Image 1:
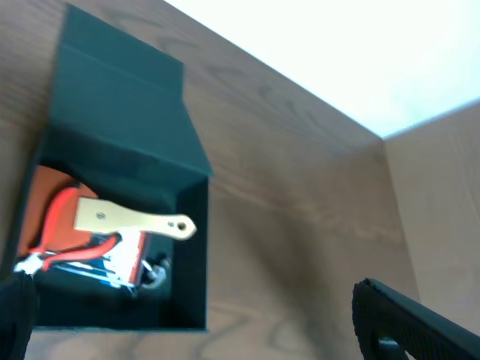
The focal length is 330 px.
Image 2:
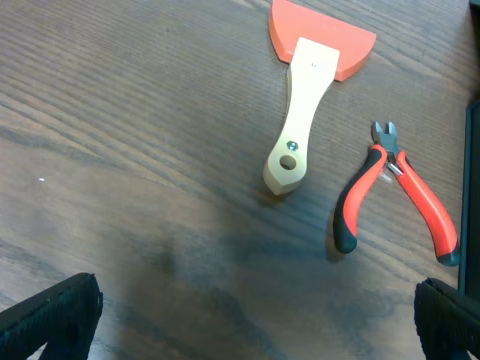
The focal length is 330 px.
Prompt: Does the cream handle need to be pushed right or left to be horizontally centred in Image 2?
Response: left

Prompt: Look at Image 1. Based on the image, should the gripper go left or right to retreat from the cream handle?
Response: right

